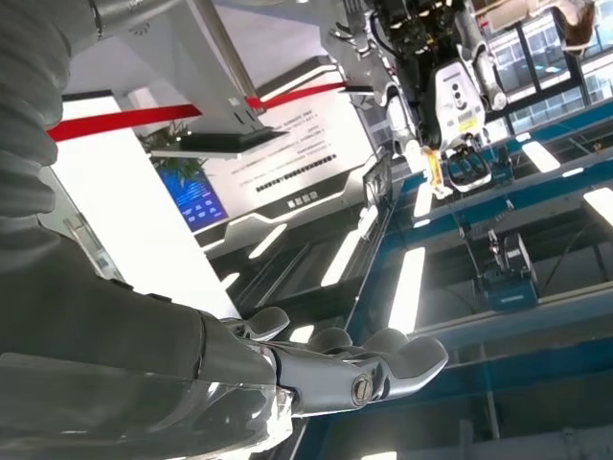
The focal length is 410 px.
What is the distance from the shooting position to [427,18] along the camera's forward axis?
78.00 inches

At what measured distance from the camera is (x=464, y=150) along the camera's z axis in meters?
2.110

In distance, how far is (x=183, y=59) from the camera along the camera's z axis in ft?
4.440

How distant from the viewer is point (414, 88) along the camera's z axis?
2022 mm

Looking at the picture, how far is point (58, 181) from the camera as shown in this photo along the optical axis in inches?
113.93

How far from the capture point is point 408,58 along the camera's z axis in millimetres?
2002

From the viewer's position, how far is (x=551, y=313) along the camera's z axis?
87.88 inches

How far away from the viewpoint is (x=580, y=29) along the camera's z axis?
3.312m

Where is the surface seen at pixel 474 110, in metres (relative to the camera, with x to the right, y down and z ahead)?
(0.816, -0.578, 1.950)

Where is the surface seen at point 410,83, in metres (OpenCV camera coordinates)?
(0.517, -0.724, 2.020)

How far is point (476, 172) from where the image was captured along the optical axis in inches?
83.04

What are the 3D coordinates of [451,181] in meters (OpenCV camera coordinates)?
(0.775, -0.258, 2.155)
